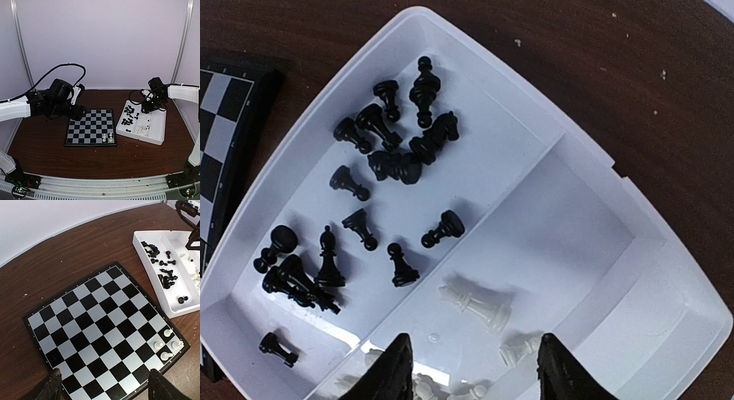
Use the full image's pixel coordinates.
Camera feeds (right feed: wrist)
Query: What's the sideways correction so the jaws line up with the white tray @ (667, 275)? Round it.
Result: About 5 inches right, I think.
